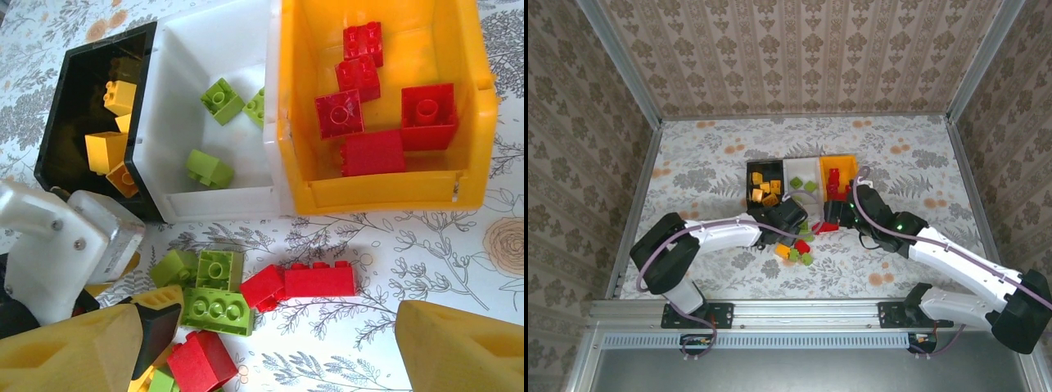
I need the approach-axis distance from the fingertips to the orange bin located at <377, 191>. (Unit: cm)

Approx. 12 cm.

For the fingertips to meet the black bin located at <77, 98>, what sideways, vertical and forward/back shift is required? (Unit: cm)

Left 20 cm / up 2 cm / forward 28 cm.

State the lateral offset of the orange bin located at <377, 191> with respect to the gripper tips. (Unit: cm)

Right 7 cm.

